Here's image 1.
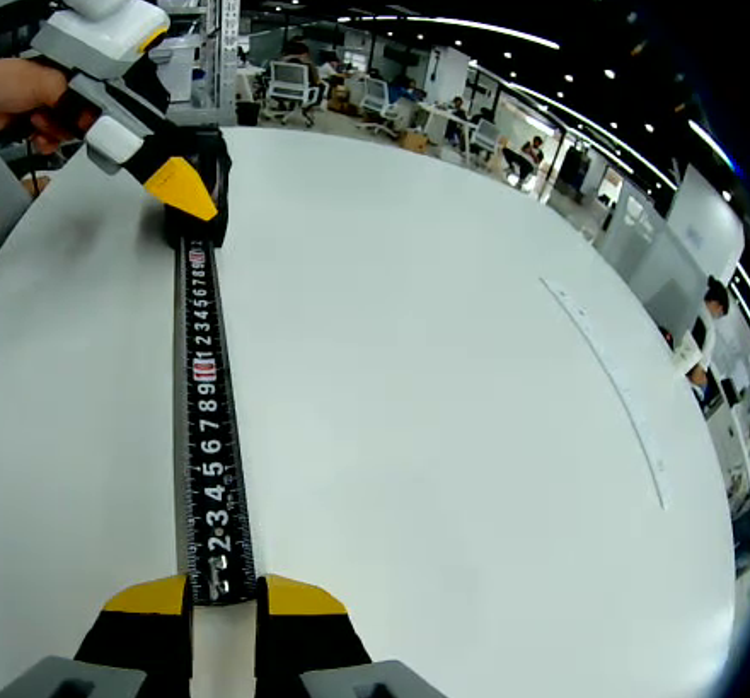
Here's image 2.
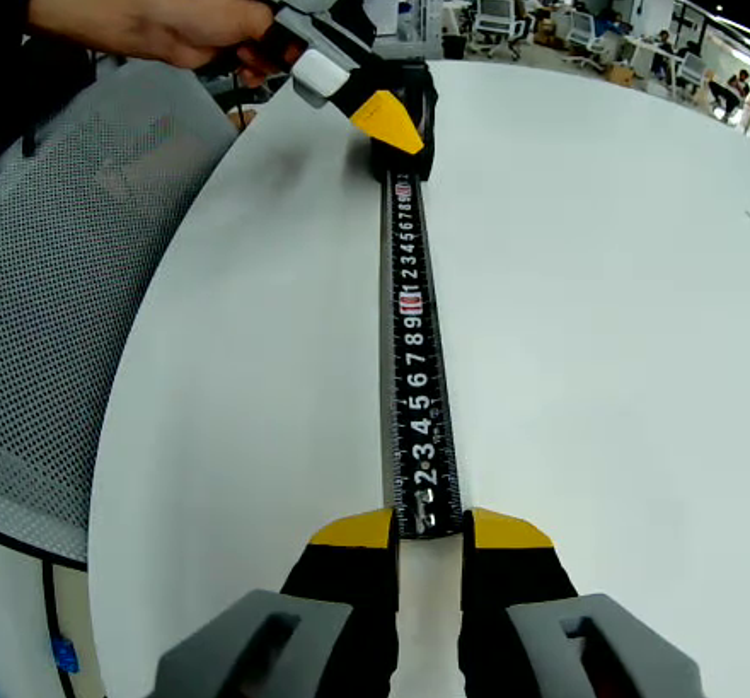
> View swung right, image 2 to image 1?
yes
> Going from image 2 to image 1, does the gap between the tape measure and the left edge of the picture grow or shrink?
shrink
